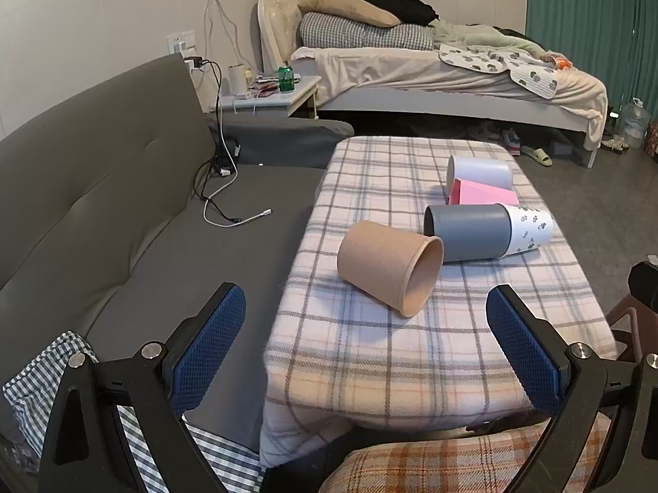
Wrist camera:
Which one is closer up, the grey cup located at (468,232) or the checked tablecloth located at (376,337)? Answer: It's the checked tablecloth.
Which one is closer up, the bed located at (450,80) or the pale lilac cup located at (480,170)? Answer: It's the pale lilac cup.
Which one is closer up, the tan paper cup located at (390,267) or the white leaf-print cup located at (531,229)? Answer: It's the tan paper cup.
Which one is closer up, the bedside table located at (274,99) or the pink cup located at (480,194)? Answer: It's the pink cup.
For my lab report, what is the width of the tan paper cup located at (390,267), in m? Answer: I'd put it at 0.08 m.
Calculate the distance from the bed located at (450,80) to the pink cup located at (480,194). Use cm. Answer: The distance is about 134 cm.
